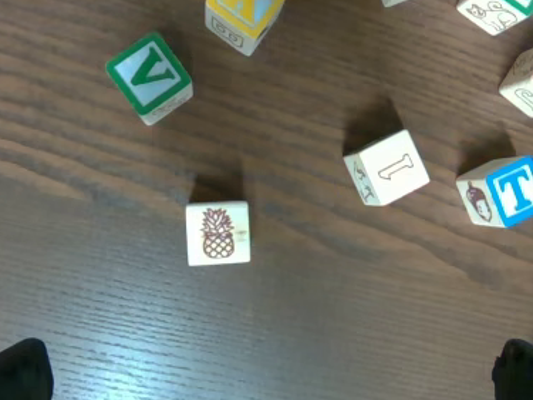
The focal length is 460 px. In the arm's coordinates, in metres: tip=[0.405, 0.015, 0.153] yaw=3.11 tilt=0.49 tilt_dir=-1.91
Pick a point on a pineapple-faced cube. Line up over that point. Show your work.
Pineapple-faced cube: pixel (219, 232)
Spot straight below the gripper: (219, 268)
Gap right in the image ≈ -0.002 m
Gap up in the image ≈ 0.021 m
Image right, in the arm's axes = (cos(yaw), sin(yaw)) = (cos(3.11), sin(3.11)) = (-1.000, 0.032)
Image up, in the arm's axes = (-sin(yaw), cos(yaw)) = (-0.032, -1.000)
Move = gap right × image right + gap up × image up = -0.002 × (-1.000, 0.032) + 0.021 × (-0.032, -1.000) = (0.001, -0.021) m
New position = tip + move = (0.405, 0.015) + (0.001, -0.021) = (0.406, -0.006) m
Distance to move = √(0.001² + (-0.021)²) = 0.021 m
Lined up before moving (within 0.02 m)? 0.021 ≥ 0.02, so no
